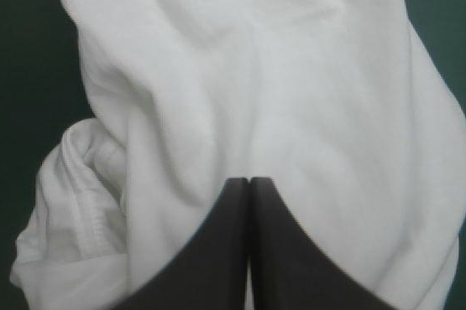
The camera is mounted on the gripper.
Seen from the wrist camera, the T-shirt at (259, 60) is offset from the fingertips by 5mm to the right.
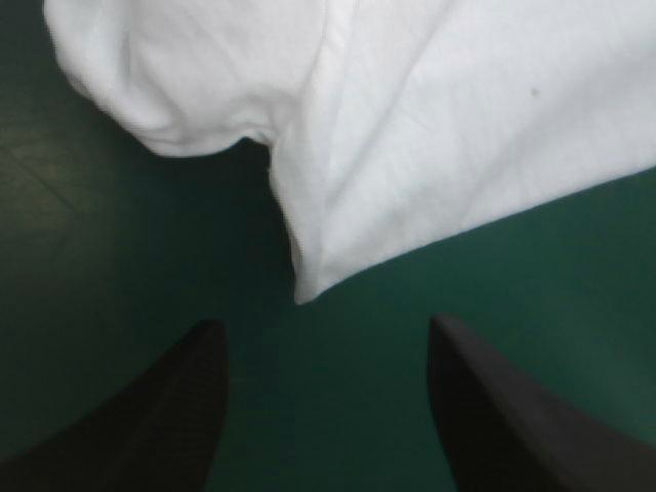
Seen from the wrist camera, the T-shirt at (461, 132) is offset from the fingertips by 41mm to the right.
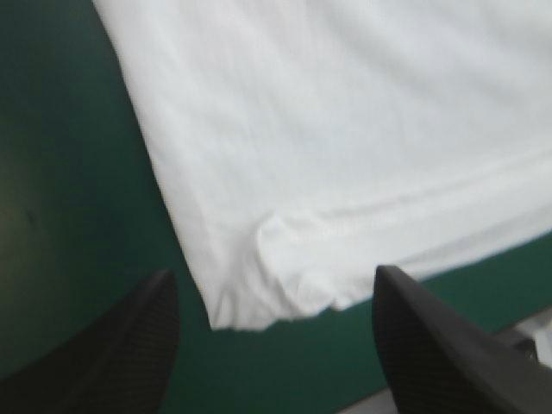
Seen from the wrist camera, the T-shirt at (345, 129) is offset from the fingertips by 39mm to the right.
